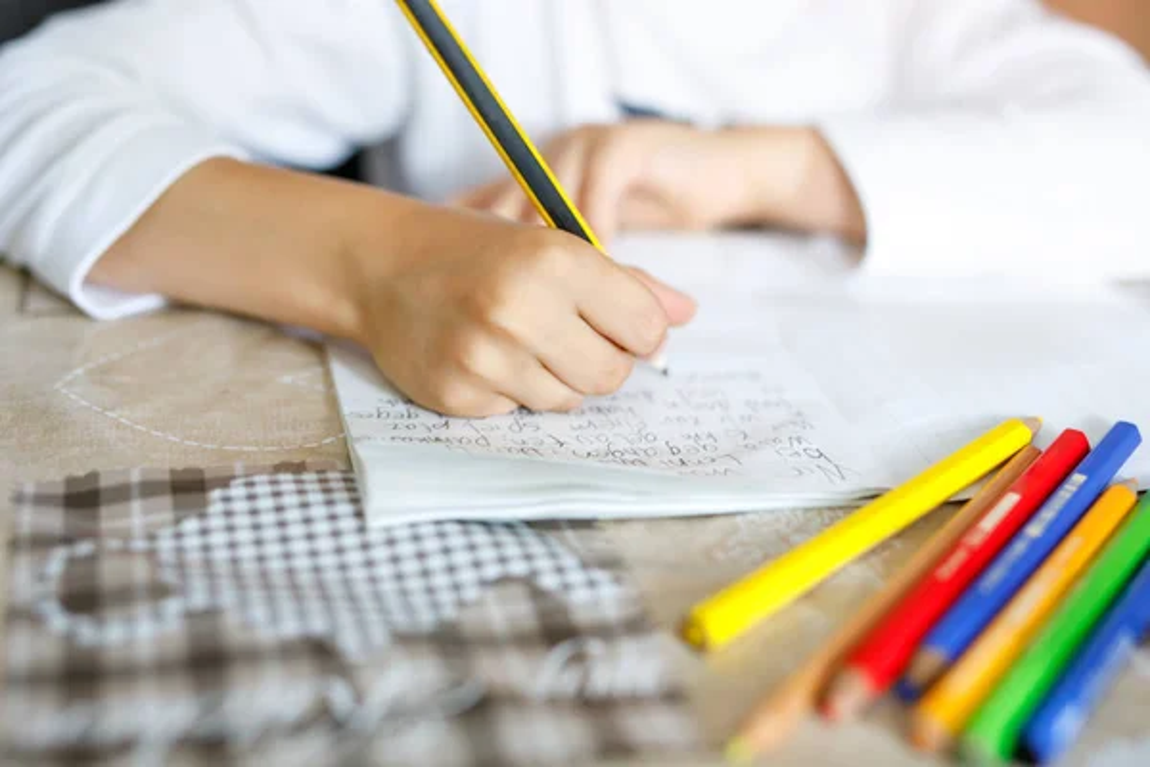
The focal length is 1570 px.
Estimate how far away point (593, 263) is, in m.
0.45
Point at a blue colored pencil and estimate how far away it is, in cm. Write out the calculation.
Location: (1018, 558)
Edges: (901, 695), (1135, 426)
Size in pixels = √((1135 − 901)² + (695 − 426)²) = 357 px
True size ≈ 8.5 cm
Depth = focal length × true size ÷ size in pixels = 1570 × 8.5 ÷ 357 = 37.4 cm
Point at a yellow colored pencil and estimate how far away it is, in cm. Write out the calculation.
Location: (850, 537)
Edges: (685, 637), (1037, 422)
Size in pixels = √((1037 − 685)² + (637 − 422)²) = 412 px
True size ≈ 10.2 cm
Depth = focal length × true size ÷ size in pixels = 1570 × 10.2 ÷ 412 = 38.9 cm
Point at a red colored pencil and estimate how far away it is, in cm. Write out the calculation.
Location: (947, 583)
Edges: (828, 718), (1081, 434)
Size in pixels = √((1081 − 828)² + (718 − 434)²) = 380 px
True size ≈ 8.7 cm
Depth = focal length × true size ÷ size in pixels = 1570 × 8.7 ÷ 380 = 35.9 cm
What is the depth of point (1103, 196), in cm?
61.0
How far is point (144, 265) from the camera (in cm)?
52.3
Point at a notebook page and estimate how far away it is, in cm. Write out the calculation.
Location: (641, 426)
Edges: (342, 411), (851, 434)
Size in pixels = √((851 − 342)² + (434 − 411)²) = 510 px
True size ≈ 15.0 cm
Depth = focal length × true size ÷ size in pixels = 1570 × 15.0 ÷ 510 = 46.2 cm
